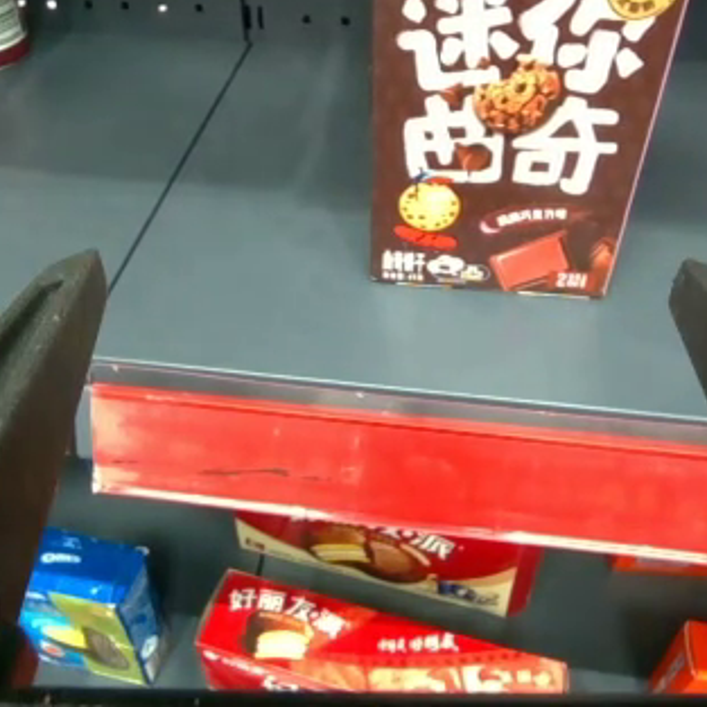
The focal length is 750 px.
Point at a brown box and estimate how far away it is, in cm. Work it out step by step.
Pixel: (540, 86)
Endpoints: (374, 86), (659, 95)
Size in pixels = sqrt((659 - 374)**2 + (95 - 86)**2) = 285 px
Real size ~ 8.3 cm
Depth = focal length * real size / size in pixels = 750 * 8.3 / 285 = 21.8 cm
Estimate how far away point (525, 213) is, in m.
0.249
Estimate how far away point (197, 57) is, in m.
0.431
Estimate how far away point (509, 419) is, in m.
0.235
